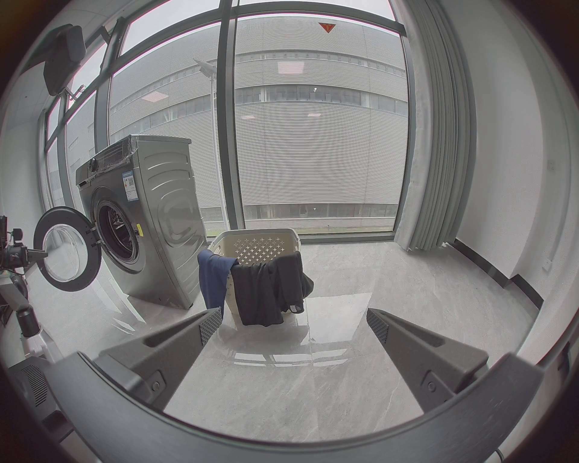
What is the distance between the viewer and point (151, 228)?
0.485 metres

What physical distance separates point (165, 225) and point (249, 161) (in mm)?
781

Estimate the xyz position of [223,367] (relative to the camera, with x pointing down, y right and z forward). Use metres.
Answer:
(0.529, -0.259, 0.453)

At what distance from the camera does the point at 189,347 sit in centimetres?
6.2

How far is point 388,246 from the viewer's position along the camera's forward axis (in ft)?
4.058

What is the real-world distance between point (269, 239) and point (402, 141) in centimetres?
136.1

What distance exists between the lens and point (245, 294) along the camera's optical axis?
555mm

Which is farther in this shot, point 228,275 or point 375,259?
point 375,259

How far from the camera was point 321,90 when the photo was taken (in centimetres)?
89.4

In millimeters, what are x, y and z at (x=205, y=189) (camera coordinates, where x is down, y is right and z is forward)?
(-336, -691, 1163)

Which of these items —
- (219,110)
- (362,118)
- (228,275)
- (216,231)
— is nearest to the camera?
(228,275)

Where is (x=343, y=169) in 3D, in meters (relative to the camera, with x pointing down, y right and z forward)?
(-0.488, 0.419, 1.156)

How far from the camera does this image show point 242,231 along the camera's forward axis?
76.1cm

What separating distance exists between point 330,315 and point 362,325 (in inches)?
6.31

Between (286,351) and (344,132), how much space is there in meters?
1.401

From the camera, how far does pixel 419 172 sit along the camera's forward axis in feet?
2.971

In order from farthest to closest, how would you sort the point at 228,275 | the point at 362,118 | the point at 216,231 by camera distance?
1. the point at 216,231
2. the point at 362,118
3. the point at 228,275

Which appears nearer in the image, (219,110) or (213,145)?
(219,110)

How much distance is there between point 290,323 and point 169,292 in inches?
23.75

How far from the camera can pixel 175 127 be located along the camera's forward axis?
933mm

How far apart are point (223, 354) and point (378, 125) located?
173.6 centimetres

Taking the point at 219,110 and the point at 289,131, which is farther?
the point at 289,131

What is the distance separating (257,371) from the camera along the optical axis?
0.454m
